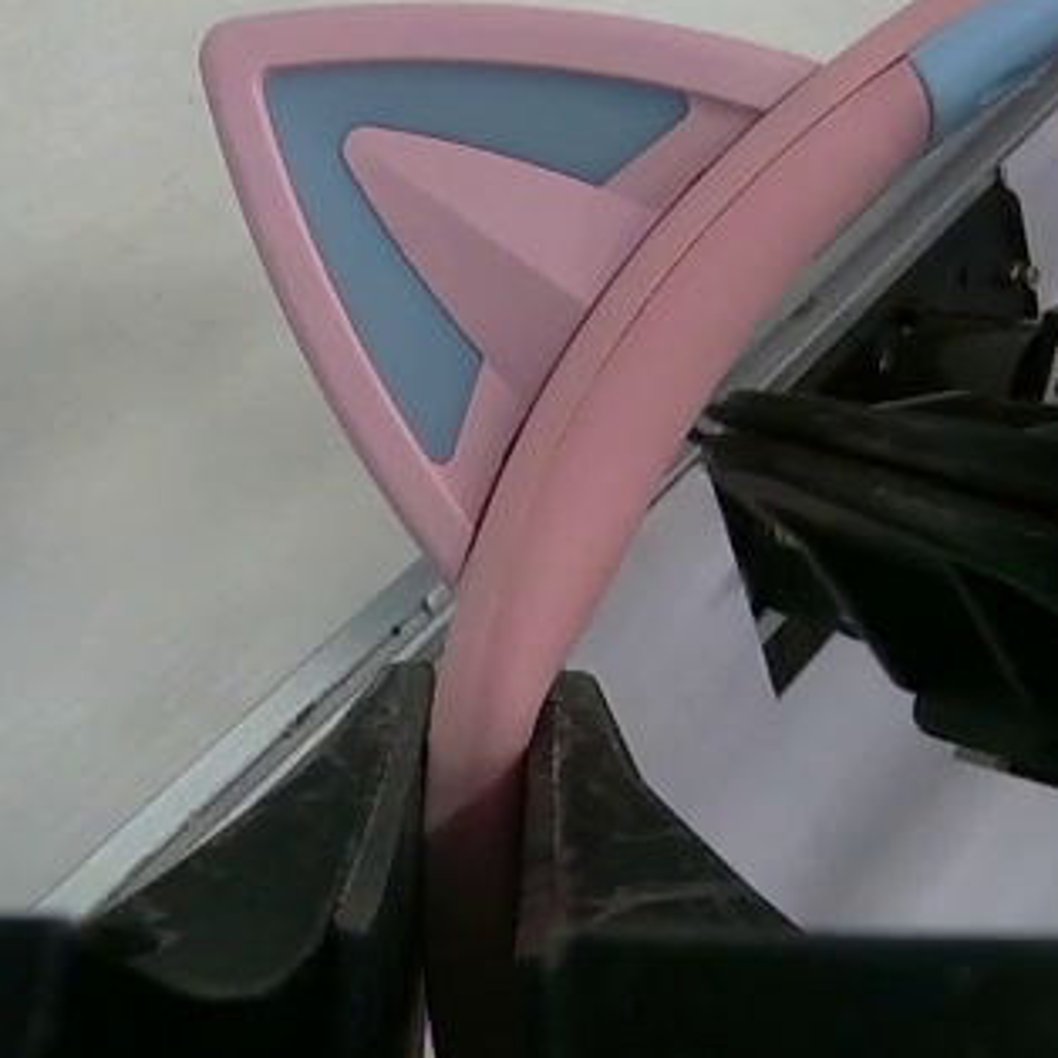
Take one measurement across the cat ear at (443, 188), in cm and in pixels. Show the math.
Real size ≈ 4.1 cm
Opposite edges: (218, 29), (594, 296)
Apparent size = √((594 − 218)² + (296 − 29)²) = 461 px
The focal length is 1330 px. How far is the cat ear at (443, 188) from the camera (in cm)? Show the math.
Depth = focal length × real size / apparent size = 1330 × 4.1 / 461 = 11.8 cm
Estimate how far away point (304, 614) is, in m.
0.345
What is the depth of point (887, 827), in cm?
58.5
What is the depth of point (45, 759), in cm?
30.4
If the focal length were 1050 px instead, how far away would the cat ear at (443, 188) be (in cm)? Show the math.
Depth = focal length × real size / apparent size = 1050 × 4.1 / 461 = 9.3 cm
